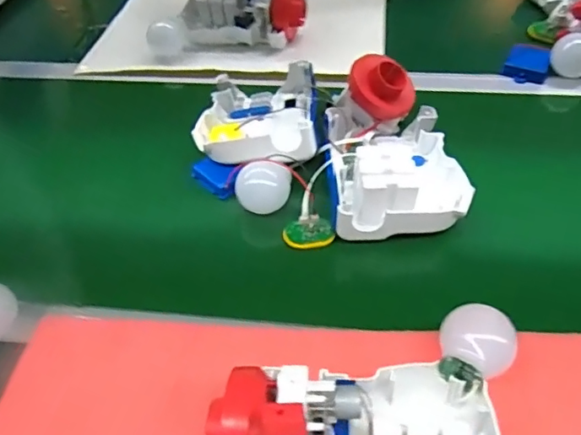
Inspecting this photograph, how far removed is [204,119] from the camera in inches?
26.03

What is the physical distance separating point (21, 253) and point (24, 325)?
61.9 centimetres

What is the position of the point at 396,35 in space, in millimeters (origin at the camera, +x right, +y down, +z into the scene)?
(194, -334, 981)

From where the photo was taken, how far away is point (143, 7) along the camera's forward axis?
0.904 m

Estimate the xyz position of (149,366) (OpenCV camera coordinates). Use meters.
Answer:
(-0.130, 0.138, 0.506)

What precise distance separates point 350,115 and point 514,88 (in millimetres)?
266

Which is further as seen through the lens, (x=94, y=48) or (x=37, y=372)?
(x=94, y=48)

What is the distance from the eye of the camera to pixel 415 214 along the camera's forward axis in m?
0.550

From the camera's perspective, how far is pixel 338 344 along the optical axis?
0.505 metres

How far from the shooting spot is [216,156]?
2.074 ft

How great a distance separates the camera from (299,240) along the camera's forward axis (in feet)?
1.897

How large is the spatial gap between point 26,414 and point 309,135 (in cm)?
38.6

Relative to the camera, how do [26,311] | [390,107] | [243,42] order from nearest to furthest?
1. [26,311]
2. [390,107]
3. [243,42]

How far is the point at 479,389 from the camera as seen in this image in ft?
1.342

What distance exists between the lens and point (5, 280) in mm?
1087

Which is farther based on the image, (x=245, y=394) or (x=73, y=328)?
(x=73, y=328)

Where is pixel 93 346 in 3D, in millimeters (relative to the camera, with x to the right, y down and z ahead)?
(-181, 119, 502)

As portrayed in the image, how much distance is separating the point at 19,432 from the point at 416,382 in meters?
0.336

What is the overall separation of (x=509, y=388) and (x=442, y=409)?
0.200 feet

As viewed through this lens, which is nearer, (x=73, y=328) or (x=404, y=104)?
(x=73, y=328)

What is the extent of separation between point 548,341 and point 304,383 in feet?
0.758

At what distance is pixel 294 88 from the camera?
72.1cm

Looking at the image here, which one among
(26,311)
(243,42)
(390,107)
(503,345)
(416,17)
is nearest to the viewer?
(503,345)
